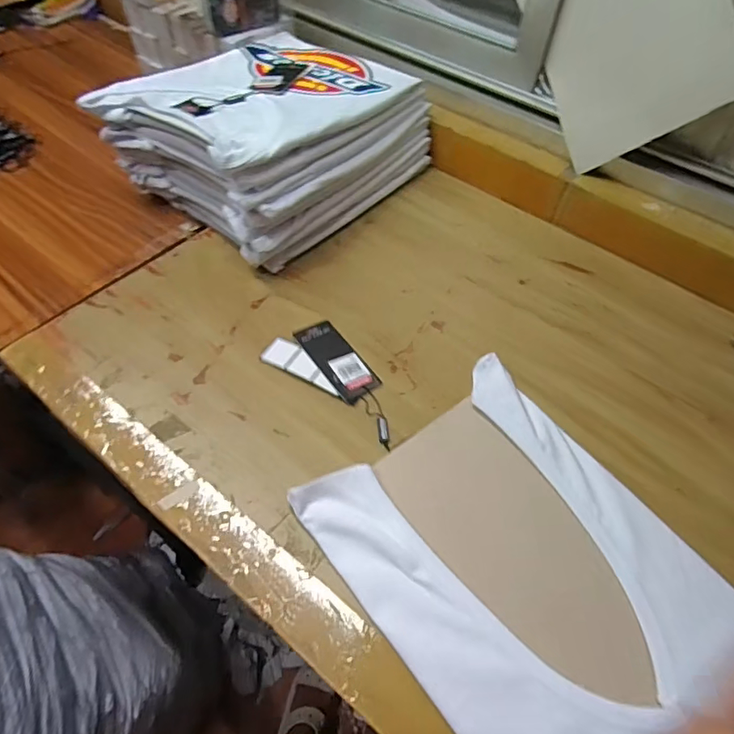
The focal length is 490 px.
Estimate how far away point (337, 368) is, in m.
0.540
